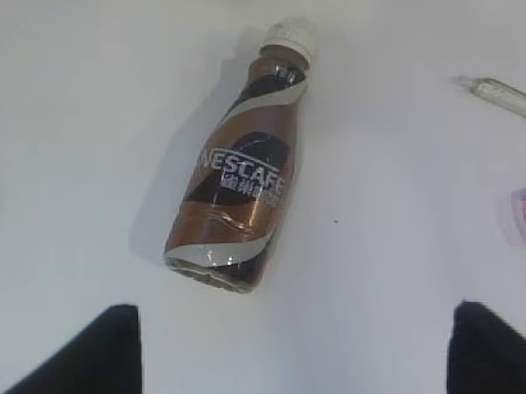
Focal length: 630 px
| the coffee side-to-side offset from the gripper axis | Left: 29 mm |
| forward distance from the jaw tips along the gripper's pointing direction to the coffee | 227 mm |
